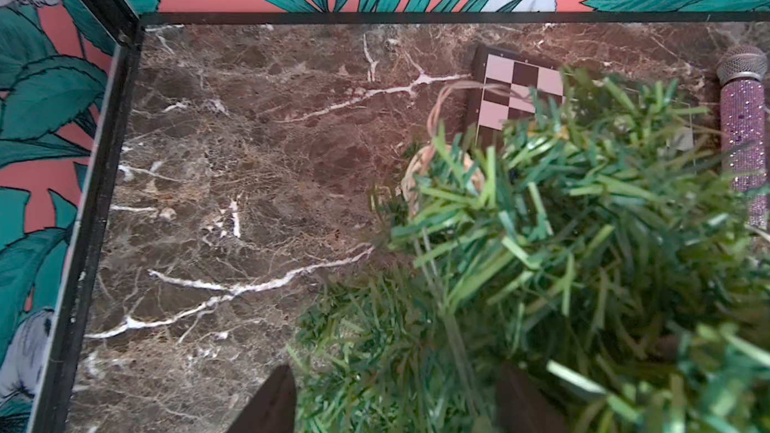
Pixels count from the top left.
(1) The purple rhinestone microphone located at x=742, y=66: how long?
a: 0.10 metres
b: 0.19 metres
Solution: b
